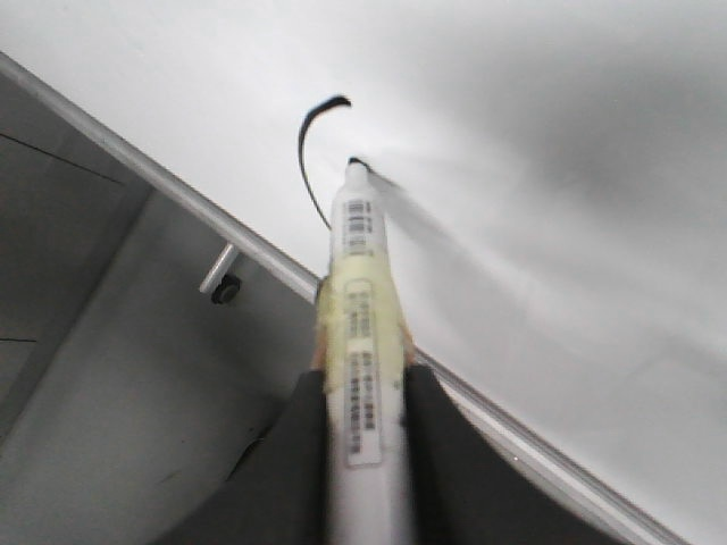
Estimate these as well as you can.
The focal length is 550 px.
From where the picture was taken, the spot at (432, 256) is about 0.18 m away.
Comparing how far the spot at (412, 266) and the spot at (569, 170) are from the camera, the nearer is the spot at (569, 170).
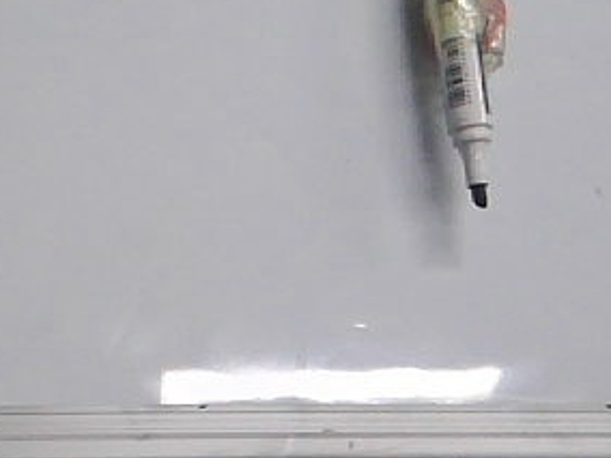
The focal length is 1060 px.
From where the picture was taken, the spot at (297, 130) is about 0.36 m away.
